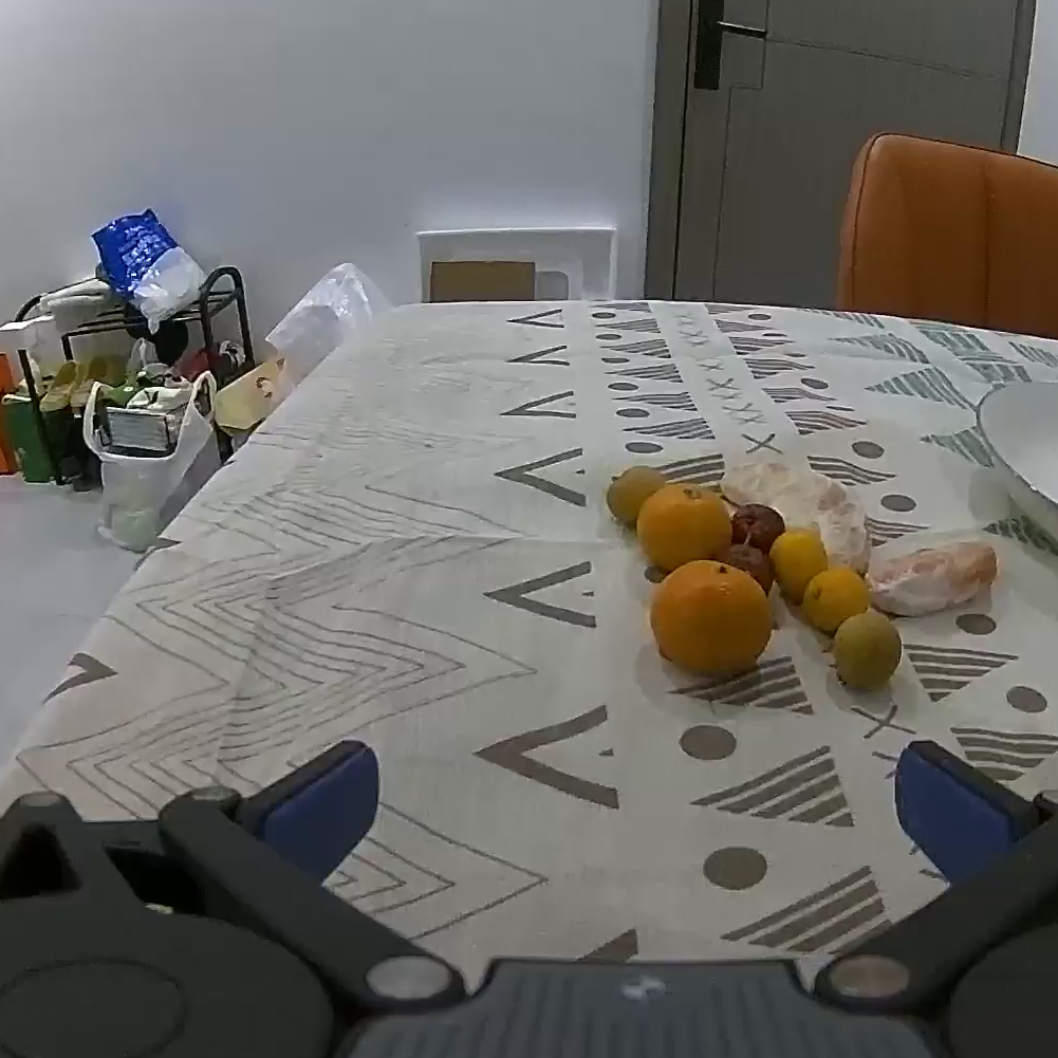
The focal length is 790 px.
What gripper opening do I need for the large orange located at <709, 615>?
I'd estimate 0.042 m.
